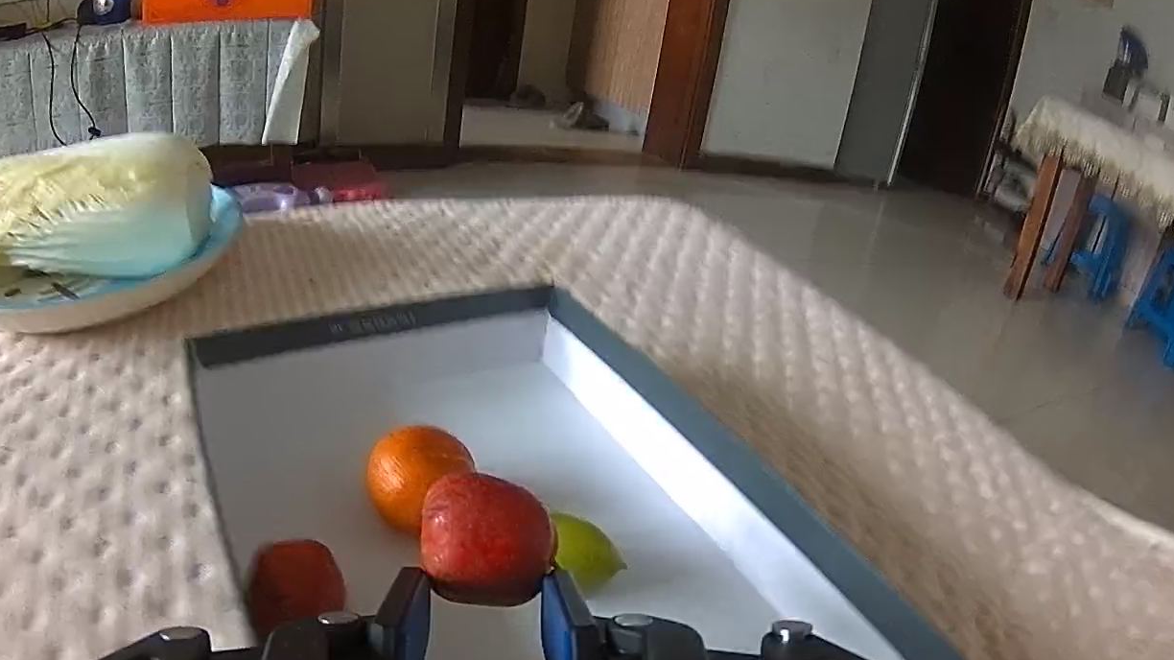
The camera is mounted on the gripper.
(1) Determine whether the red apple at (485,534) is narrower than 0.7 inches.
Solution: no
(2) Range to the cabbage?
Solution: 13.4 inches
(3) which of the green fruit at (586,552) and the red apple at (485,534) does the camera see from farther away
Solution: the green fruit
